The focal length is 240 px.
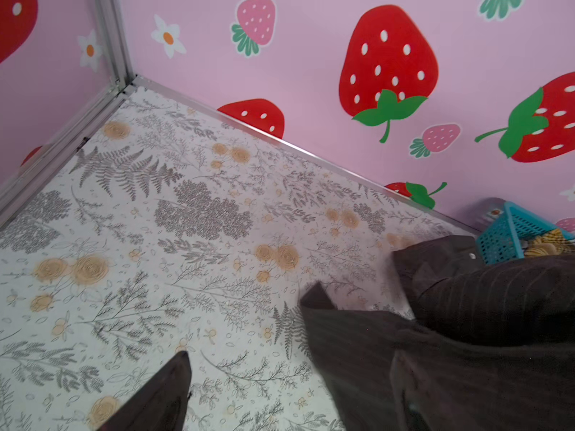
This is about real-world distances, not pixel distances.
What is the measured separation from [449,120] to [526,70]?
4.55 inches

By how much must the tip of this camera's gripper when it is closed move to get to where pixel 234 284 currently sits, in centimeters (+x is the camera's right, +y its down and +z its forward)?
(-8.3, 4.5, 27.8)

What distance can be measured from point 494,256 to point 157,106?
2.577 feet

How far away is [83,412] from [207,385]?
0.414ft

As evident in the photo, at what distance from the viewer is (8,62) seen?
1.094ft

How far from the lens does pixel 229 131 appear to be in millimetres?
520

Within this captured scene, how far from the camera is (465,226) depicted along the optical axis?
0.634 meters

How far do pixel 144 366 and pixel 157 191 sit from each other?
0.241m

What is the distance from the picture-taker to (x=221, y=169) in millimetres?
466

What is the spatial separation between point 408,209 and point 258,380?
484 mm

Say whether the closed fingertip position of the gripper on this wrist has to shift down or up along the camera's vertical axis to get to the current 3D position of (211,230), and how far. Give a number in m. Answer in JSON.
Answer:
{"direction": "up", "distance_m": 0.030}

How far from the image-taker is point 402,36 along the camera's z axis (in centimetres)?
39.5

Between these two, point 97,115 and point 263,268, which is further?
point 97,115

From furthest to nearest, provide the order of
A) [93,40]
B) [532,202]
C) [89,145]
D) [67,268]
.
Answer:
[532,202], [93,40], [89,145], [67,268]

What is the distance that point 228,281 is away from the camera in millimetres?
368

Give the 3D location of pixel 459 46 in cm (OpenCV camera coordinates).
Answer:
(27.3, -24.9, 38.7)

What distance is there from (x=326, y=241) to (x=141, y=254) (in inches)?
12.11

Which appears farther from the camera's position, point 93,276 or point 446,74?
point 446,74

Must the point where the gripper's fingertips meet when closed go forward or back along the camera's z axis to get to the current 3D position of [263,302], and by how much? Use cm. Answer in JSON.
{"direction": "forward", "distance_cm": 27.8}

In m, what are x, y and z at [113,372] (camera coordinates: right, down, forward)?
(-0.204, 0.172, 0.279)

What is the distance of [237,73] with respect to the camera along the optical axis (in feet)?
1.618

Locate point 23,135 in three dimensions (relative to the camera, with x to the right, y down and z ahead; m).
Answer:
(-0.397, -0.113, 0.377)

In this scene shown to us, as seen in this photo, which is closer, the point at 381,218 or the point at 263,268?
the point at 263,268

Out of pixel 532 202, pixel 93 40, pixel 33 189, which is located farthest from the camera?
pixel 532 202

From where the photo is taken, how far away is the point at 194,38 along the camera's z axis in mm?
461

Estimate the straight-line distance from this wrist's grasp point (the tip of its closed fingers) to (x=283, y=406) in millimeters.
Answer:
286

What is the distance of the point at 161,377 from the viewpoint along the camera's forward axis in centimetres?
7.6
